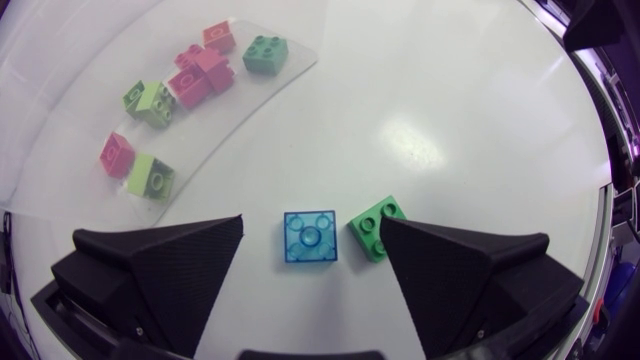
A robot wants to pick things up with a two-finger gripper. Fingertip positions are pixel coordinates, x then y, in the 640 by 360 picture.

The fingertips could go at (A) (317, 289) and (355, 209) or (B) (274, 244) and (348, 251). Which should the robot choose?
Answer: B

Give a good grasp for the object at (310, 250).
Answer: [[311, 192], [312, 283]]

